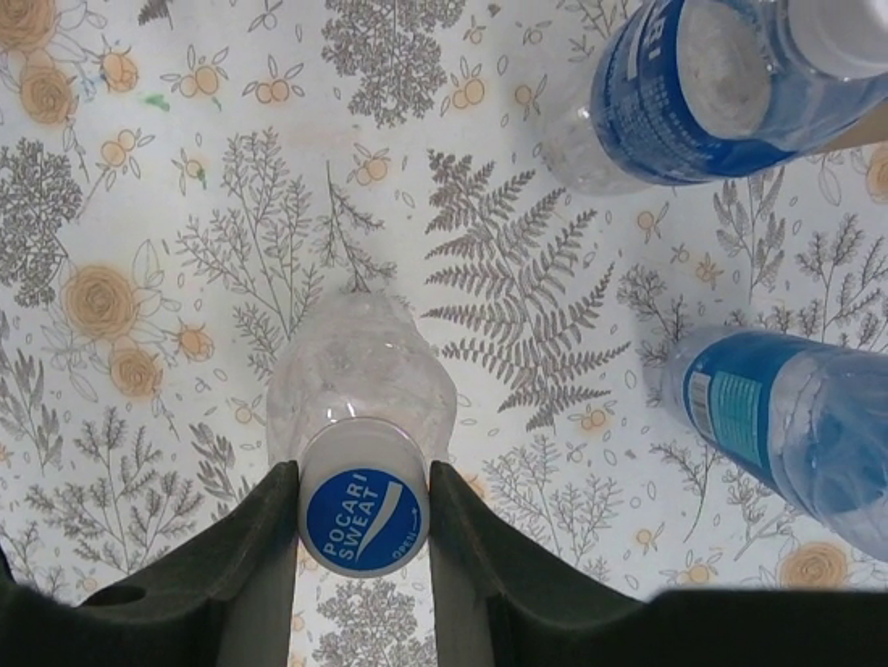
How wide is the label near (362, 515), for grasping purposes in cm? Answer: 2.5
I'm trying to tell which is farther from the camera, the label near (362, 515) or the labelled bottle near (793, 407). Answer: labelled bottle
